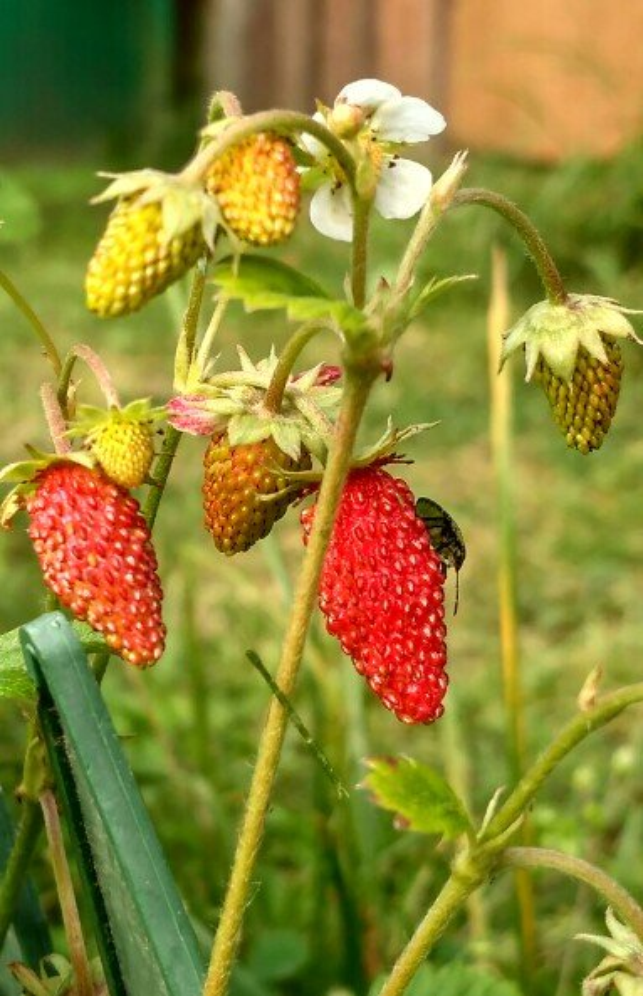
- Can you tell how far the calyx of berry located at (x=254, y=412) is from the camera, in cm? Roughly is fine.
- 24 centimeters
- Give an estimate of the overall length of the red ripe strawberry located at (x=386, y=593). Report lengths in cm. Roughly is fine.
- 2 centimeters
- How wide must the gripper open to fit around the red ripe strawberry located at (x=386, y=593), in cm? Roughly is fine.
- 1 centimeter
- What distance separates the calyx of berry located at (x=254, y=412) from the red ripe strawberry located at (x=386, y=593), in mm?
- 20 millimeters
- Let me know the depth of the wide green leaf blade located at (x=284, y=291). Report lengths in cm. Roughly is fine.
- 21 centimeters
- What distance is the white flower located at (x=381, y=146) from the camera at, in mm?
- 245 millimeters
